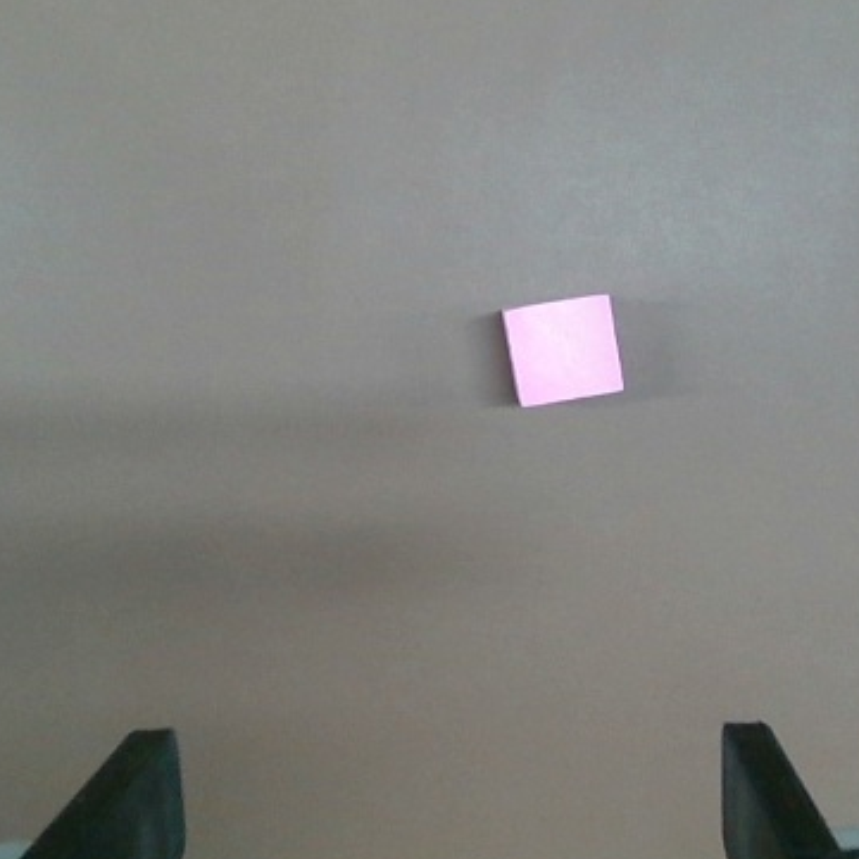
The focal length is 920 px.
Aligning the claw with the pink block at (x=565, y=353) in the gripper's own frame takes 4.4cm right and 4.5cm up.
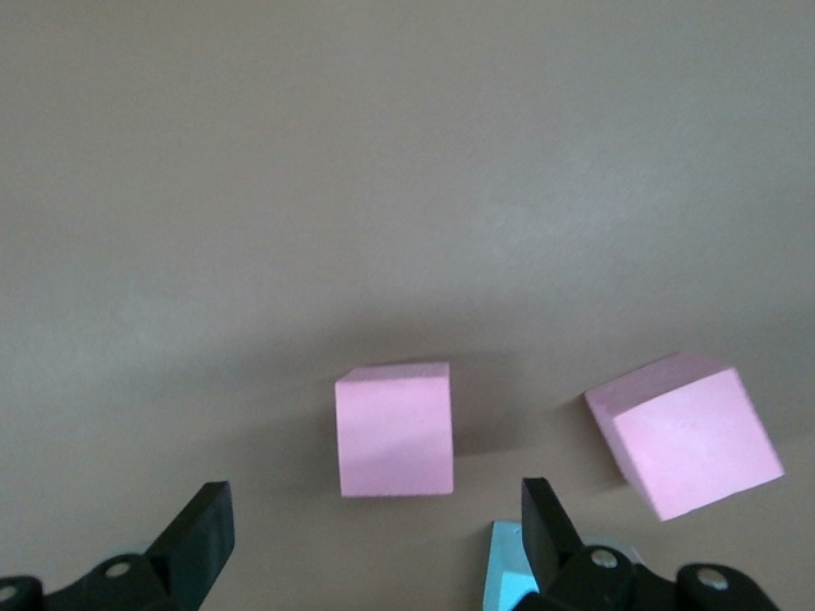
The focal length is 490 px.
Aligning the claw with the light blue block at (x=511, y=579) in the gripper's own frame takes 6.5cm right and 9.4cm down.
